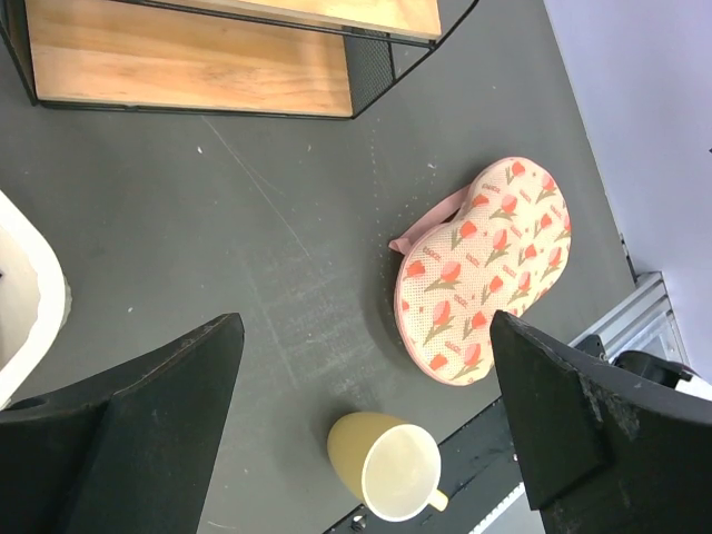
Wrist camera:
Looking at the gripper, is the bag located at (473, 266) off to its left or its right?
It's right for the bag located at (473, 266).
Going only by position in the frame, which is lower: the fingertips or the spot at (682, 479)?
The spot at (682, 479) is lower in the frame.
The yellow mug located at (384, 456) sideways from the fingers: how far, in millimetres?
I'd say 21 millimetres right.
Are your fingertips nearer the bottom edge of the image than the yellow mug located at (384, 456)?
No.
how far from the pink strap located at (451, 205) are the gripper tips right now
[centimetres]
I estimate 42.4 centimetres.
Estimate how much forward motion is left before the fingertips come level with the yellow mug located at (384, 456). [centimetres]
5.5 centimetres in the pointing direction.
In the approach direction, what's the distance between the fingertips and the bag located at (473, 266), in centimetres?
Roughly 24.0 centimetres.
